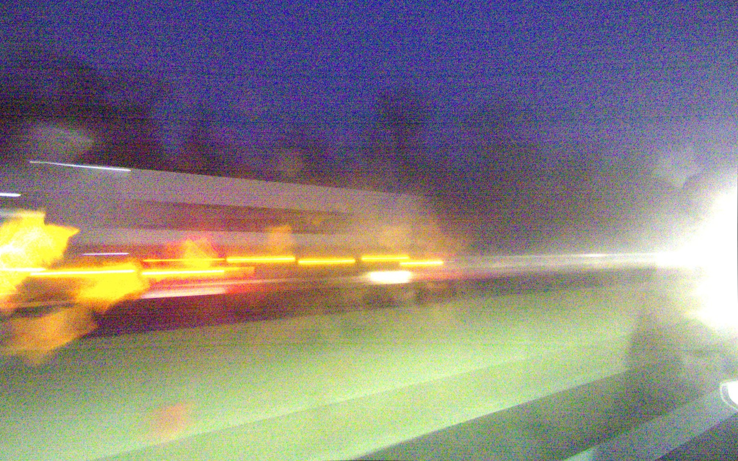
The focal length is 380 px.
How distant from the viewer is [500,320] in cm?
367

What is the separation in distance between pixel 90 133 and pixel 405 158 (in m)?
42.3

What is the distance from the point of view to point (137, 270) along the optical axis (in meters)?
12.5

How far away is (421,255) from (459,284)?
12.6 meters

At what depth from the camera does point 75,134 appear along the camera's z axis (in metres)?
26.5

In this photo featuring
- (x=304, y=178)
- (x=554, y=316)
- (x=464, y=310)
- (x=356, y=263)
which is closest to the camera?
(x=464, y=310)

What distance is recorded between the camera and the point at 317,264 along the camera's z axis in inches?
626

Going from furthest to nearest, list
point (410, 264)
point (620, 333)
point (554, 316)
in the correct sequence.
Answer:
point (410, 264) > point (620, 333) > point (554, 316)

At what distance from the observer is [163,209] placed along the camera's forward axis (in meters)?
13.0

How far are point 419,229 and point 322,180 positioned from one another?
5558 millimetres

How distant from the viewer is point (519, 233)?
181 ft

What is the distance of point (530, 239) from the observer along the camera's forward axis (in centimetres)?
5444

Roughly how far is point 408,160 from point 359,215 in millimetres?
45021

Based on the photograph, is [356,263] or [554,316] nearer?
[554,316]

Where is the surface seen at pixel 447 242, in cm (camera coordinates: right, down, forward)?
(383, 43, 1906)

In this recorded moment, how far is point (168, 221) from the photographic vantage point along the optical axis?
13064mm

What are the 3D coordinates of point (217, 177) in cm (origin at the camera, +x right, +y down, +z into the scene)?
(-568, -197, 1391)

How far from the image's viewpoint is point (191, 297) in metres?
4.10

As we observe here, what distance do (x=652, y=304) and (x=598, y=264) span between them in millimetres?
1948

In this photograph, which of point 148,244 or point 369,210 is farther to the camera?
point 369,210

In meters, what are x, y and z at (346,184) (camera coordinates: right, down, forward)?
(-1.10, -2.08, 16.62)

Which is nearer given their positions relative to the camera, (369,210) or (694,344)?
(694,344)

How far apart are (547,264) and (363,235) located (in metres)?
11.4
